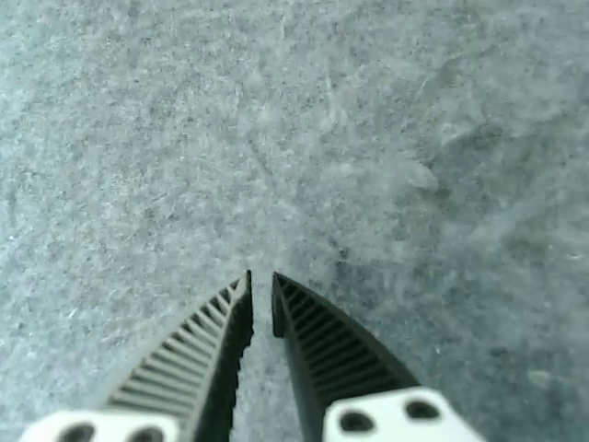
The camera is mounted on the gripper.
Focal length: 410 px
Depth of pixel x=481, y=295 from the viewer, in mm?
Around 138 millimetres.
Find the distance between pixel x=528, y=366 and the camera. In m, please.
Around 0.131 metres.
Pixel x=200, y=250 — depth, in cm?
Around 15.7 centimetres.
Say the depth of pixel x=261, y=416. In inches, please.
Around 5.5 inches.
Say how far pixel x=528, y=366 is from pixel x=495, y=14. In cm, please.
Around 12.7 centimetres.
